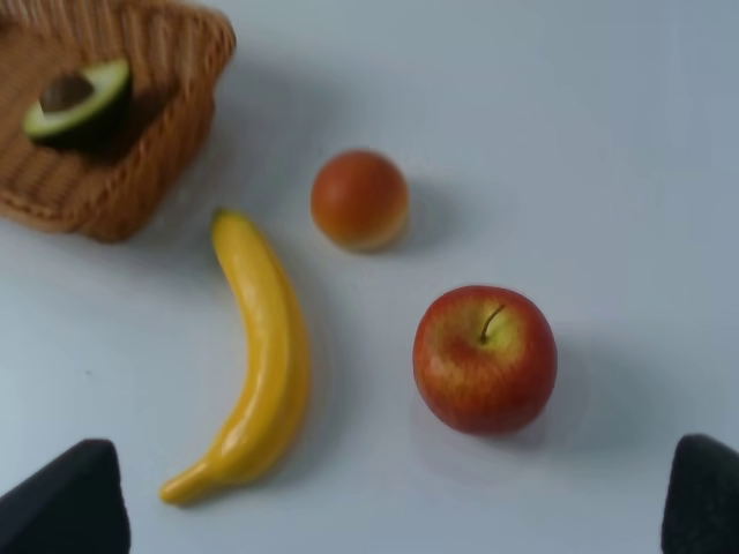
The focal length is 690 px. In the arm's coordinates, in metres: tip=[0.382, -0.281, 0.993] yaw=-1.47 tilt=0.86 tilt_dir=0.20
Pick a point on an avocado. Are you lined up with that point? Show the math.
Avocado: at (77, 100)
Going straight down, the gripper lands: below the image
Error right in the image ~ -0.226 m
Error up in the image ~ 0.296 m
Image right, in the arm's axes = (cos(yaw), sin(yaw)) = (cos(-1.47), sin(-1.47)) = (0.101, -0.995)
Image up, in the arm's axes = (-sin(yaw), cos(yaw)) = (0.995, 0.101)
Move = error right * image right + error up * image up = -0.226 * (0.101, -0.995) + 0.296 * (0.995, 0.101) = (0.272, 0.255) m
Goal = tip + move = (0.382, -0.281) + (0.272, 0.255) = (0.654, -0.026) m
Distance to move = sqrt(0.272**2 + 0.255**2) = 0.373 m
Lined up (within 0.02 m)? 0.373 >= 0.02, so no
